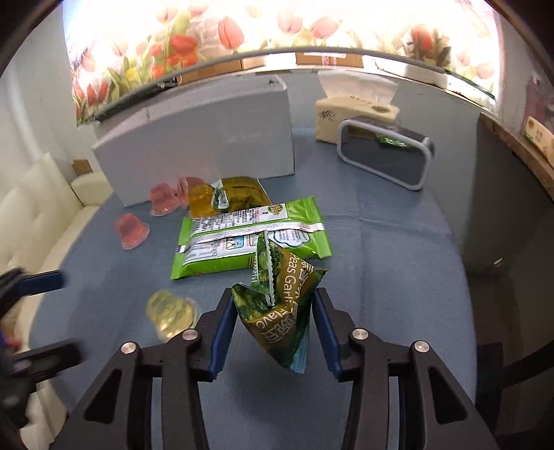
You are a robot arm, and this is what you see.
Depth estimate for pixel (438, 282), please. Use millimeters. Number only.
151
Estimate the camera's range to pixel (262, 269). Use millimeters. Number only.
115
Report the depth value at pixel (409, 208). Use millimeters. Number only.
215
What's the camera's distance to pixel (294, 168)? Use millimeters. Number only.
276
Which is farther out, pixel (164, 174) or pixel (385, 367)?
pixel (164, 174)
How far away from the viewer does pixel (341, 349) sit? Use millimeters. Number only.
70
Pixel (262, 269) from pixel (164, 174), distance? Use millimeters. Number only.
231
